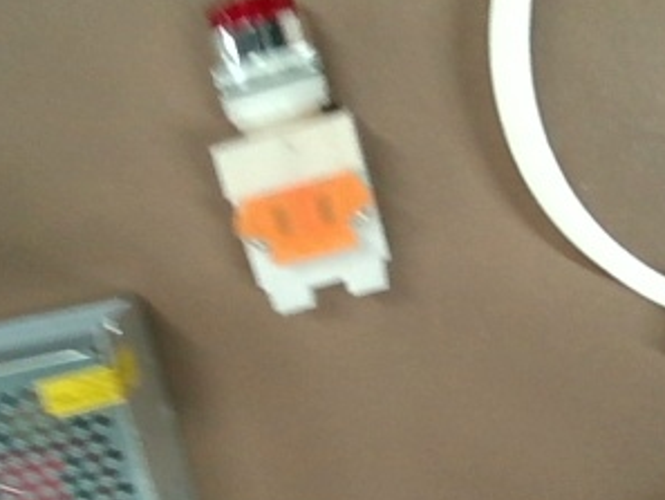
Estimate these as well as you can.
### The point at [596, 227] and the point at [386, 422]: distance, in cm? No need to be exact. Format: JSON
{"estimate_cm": 9}

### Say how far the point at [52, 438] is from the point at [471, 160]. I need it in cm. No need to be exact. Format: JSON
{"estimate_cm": 14}

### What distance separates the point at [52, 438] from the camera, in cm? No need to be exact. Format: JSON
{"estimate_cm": 23}

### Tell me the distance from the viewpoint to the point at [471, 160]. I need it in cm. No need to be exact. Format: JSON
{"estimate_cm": 25}

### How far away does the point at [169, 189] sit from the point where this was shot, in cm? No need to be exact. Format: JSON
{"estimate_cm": 26}

